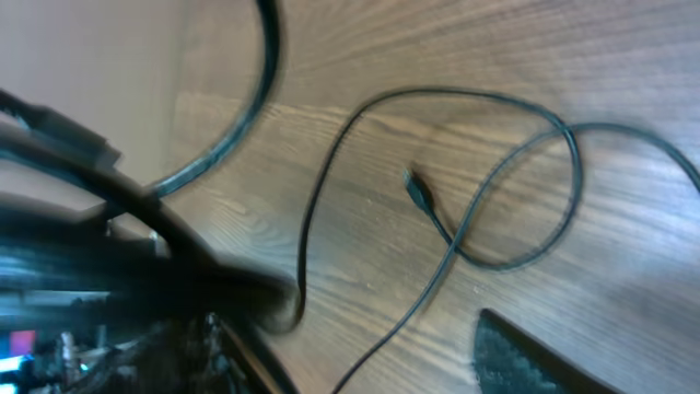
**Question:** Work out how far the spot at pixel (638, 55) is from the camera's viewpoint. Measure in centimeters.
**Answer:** approx. 19.9 cm

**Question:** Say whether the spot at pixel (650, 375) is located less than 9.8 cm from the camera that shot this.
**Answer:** nope

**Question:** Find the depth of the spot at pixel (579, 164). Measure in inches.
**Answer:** approx. 8.5 in

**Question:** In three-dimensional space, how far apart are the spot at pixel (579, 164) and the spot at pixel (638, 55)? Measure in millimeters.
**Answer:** approx. 67 mm

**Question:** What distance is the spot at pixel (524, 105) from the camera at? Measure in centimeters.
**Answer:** approx. 24.4 cm

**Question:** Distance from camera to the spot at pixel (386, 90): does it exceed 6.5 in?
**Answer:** yep

